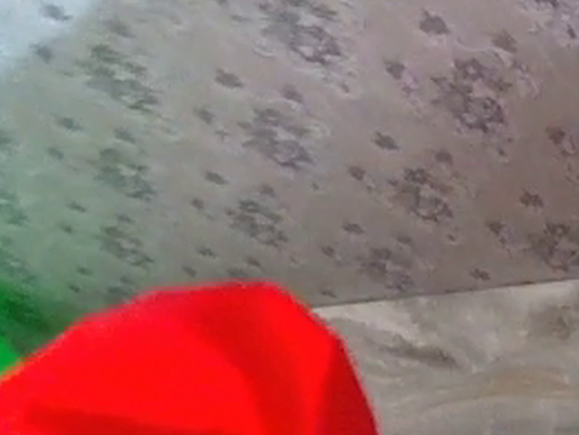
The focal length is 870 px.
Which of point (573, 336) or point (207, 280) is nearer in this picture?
point (573, 336)

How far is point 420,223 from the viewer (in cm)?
50.9

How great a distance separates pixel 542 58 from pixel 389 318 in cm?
24.3

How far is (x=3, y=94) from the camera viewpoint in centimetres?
51.1

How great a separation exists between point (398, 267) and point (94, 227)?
208mm

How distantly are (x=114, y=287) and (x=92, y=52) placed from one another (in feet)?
0.835

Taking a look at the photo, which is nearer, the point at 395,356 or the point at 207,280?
the point at 395,356

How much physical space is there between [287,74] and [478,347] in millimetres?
209

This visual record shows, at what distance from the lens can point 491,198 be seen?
47.5cm

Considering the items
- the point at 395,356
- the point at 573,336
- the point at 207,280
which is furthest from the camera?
the point at 207,280

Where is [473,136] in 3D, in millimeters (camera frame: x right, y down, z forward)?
(94, -41, 437)

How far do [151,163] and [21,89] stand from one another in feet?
0.261

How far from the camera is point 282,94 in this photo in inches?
17.75

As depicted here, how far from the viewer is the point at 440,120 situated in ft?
1.424

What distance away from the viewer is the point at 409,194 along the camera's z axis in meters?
0.490

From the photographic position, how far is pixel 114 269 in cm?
65.2

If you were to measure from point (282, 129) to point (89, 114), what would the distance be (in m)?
0.111

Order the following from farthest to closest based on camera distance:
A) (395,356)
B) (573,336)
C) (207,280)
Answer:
(207,280), (395,356), (573,336)

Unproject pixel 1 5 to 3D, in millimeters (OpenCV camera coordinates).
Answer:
(-138, -102, 454)

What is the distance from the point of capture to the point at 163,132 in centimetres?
50.2

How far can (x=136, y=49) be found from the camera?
45.2 cm

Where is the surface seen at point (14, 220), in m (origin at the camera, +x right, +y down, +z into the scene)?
(-0.186, 0.004, 0.629)
